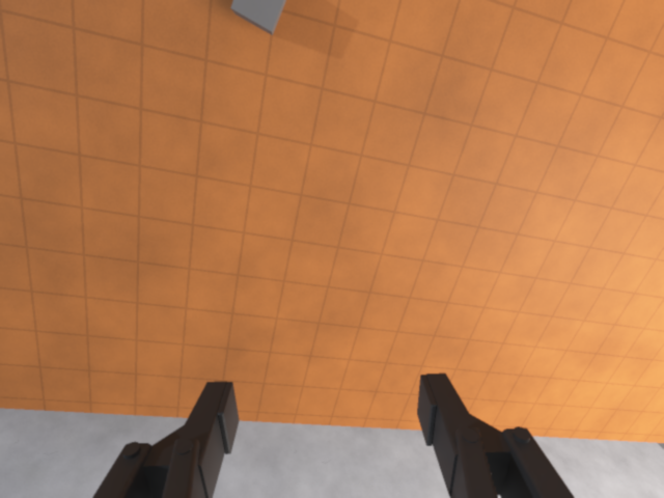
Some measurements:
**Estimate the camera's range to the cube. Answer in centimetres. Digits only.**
17.6

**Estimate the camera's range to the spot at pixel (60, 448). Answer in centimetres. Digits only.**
36.6

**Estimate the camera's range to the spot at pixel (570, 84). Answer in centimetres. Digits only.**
22.9

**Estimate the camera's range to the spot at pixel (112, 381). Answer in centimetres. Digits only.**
27.9

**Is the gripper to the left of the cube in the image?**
No

